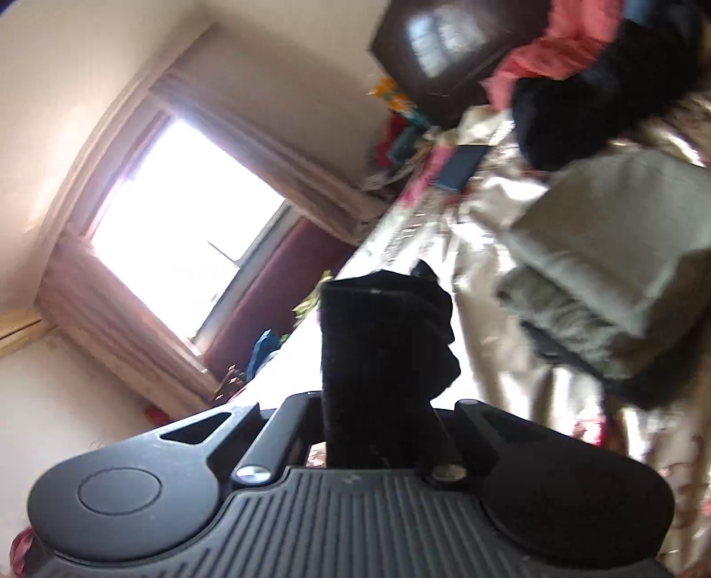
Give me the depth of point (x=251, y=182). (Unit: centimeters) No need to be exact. 239 cm
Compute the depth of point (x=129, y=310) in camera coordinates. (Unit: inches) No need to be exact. 85 in
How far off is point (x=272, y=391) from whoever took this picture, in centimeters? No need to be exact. 105 cm
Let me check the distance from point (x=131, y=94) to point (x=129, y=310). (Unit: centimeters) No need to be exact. 172 cm
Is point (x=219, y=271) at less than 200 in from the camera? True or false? true
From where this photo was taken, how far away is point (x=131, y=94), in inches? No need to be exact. 69 in
